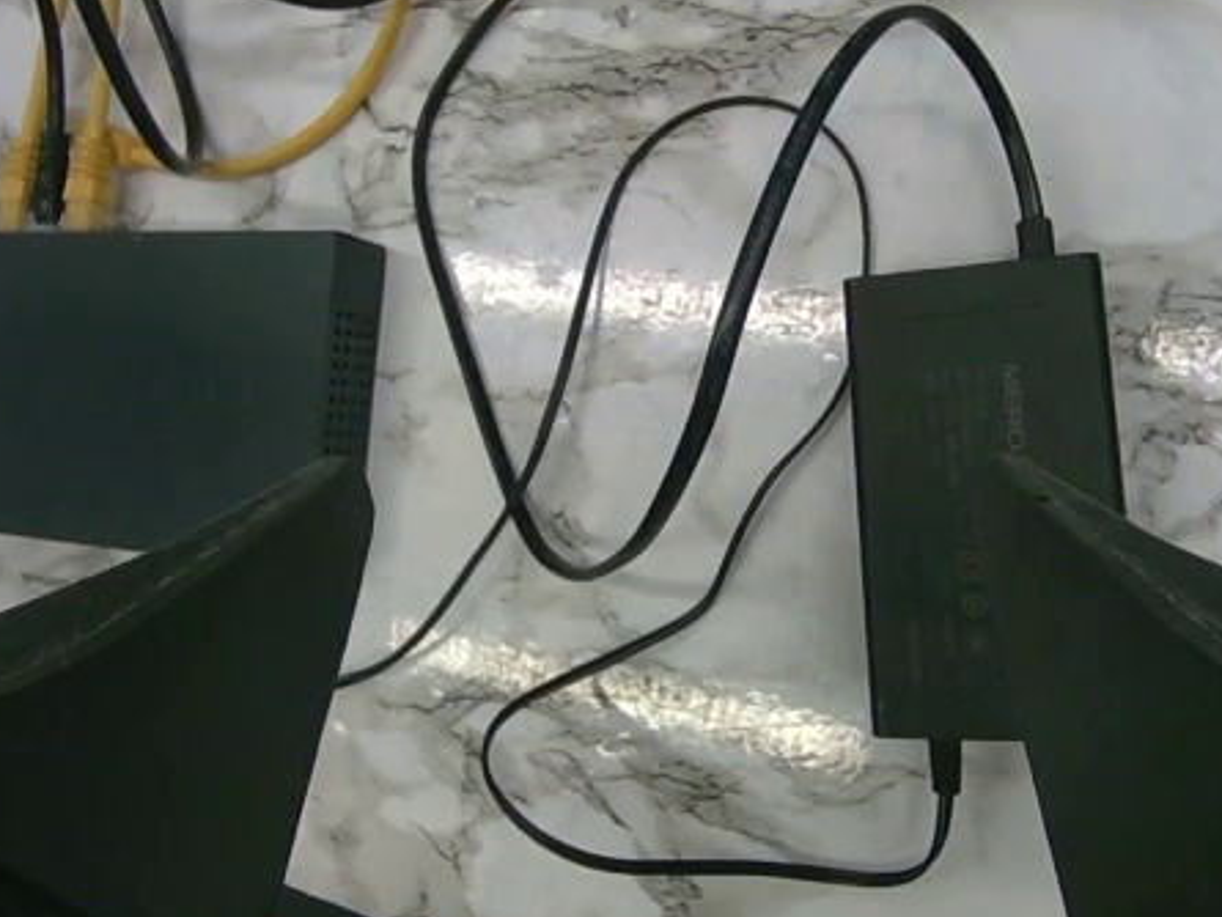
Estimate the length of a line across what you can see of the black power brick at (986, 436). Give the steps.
Physical size ≈ 10.3 cm
Edges: (976, 268), (1004, 740)
Apparent size = √((1004 - 976)² + (740 - 268)²) = 473 px
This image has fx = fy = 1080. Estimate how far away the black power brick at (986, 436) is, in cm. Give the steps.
Distance from the camera = focal length · physical size / apparent size = 1080 · 10.3 / 473 = 23.5 cm
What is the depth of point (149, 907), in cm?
9.2
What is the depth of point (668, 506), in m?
0.282
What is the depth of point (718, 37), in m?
0.309
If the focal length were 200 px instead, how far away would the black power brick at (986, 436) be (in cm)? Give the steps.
Distance from the camera = focal length · physical size / apparent size = 200 · 10.3 / 473 = 4.4 cm
